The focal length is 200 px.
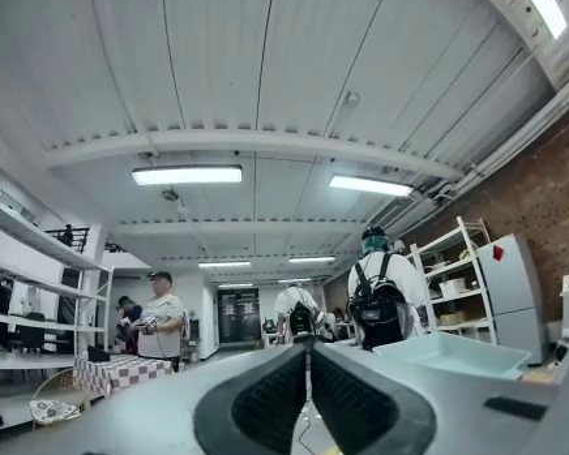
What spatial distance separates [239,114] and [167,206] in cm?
213.3

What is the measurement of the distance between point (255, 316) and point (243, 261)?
1.763 m

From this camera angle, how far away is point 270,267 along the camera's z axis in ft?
16.988

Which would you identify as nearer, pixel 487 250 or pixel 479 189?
pixel 487 250

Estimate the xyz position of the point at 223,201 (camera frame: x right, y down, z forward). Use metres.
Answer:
(-0.987, -0.430, 3.160)

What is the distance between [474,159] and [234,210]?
419.4cm

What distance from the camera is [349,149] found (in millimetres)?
2139

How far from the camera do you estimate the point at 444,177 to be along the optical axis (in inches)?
99.23

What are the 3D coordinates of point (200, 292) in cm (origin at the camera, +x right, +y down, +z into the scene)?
(-246.5, 184.7, 532.0)

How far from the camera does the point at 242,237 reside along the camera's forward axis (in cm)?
439.9

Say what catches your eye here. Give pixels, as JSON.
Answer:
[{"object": "pan", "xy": [450, 353]}]

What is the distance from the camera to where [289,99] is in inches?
67.53

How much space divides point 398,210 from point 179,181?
140.34 inches

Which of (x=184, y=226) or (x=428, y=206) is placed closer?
(x=428, y=206)

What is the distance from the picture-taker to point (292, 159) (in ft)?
8.028

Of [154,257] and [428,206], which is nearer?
[428,206]

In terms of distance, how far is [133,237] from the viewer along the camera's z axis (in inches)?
149.86

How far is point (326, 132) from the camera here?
2075 millimetres
